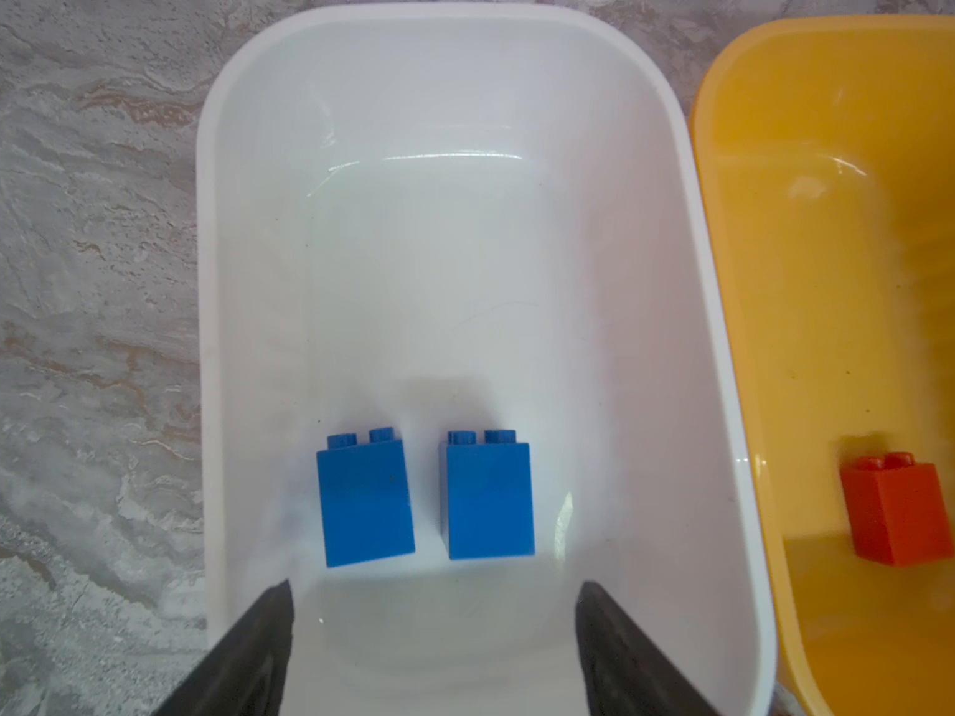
fingertip-to-shallow white plastic tub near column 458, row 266 distance: 0.141m
gripper advance to level with the red lego near column 902, row 535: 0.069m
fingertips to the chunky blue studded plastic brick near column 362, row 473 along approach axis: 0.059m
the red lego near column 902, row 535 sideways correction: right by 0.206m
L/R of the chunky blue studded plastic brick near column 362, row 473 w.r.t. gripper: left
